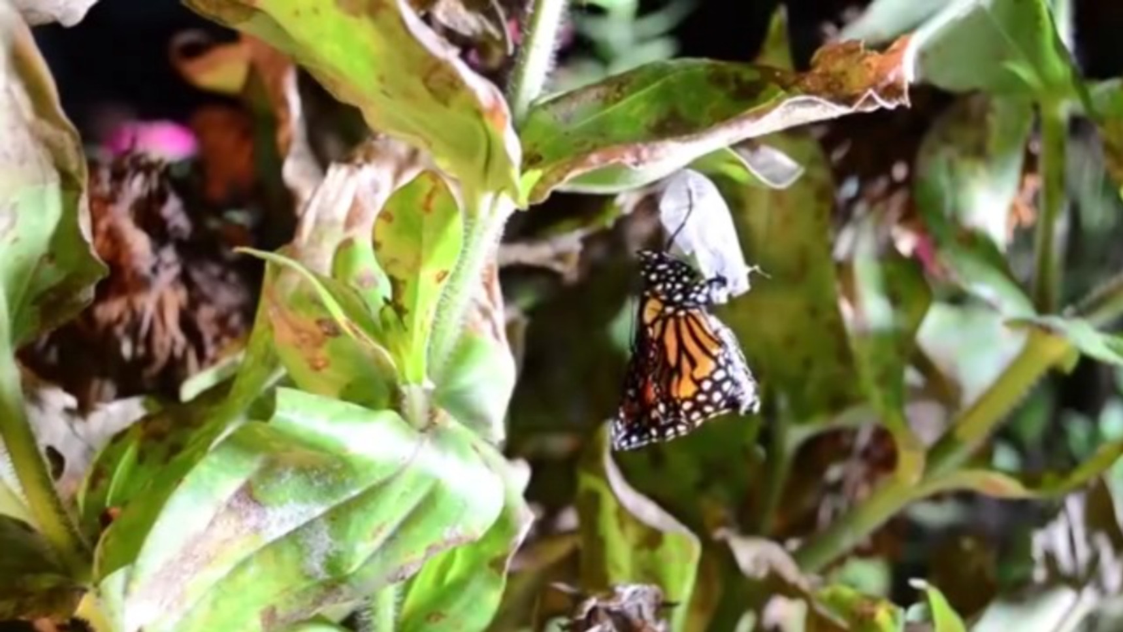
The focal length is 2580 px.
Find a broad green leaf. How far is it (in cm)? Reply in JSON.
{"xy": [692, 115], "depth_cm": 44.2}
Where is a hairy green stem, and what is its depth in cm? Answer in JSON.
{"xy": [1051, 209], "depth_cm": 56.1}
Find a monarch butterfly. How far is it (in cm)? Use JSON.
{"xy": [679, 358], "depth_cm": 47.9}
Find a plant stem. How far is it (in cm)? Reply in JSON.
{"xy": [939, 453], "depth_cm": 56.9}
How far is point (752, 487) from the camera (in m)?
0.591
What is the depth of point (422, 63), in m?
0.420
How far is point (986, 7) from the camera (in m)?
0.538
